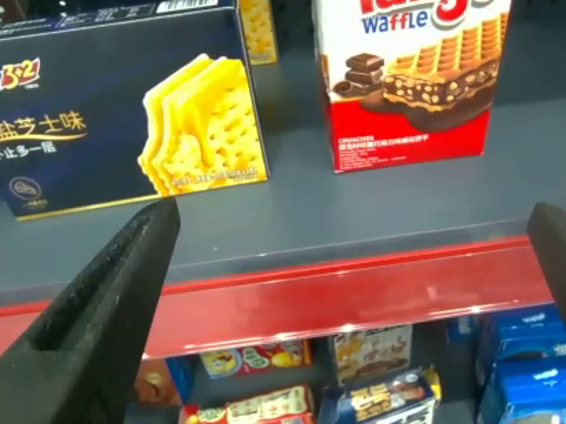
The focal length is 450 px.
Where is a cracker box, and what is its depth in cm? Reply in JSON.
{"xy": [411, 41], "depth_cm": 23.4}
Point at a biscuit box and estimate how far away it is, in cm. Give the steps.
Location: (108, 120)
Edges: (71, 15), (100, 206)
Size in the image = √((100 − 71)² + (206 − 15)²) = 193 px
Real size ≈ 10.9 cm
Distance = focal length × real size / size in the image = 450 × 10.9 / 193 = 25.4 cm
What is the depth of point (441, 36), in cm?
23.4
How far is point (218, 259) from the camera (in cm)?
24.3
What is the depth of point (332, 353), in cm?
60.1
